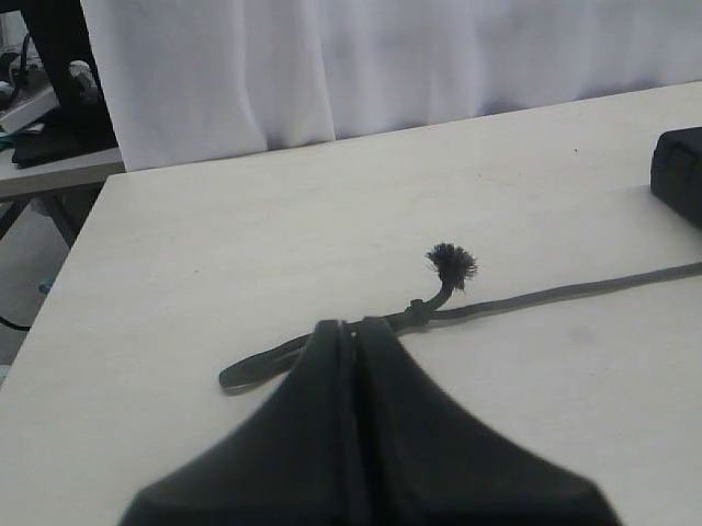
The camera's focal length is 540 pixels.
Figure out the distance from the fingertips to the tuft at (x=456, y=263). Approximately 0.320 meters.
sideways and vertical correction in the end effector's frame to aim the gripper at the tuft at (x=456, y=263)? 0.084 meters to the right, 0.097 meters down.
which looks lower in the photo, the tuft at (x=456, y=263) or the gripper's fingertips The gripper's fingertips.
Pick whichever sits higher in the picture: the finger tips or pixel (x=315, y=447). The finger tips.
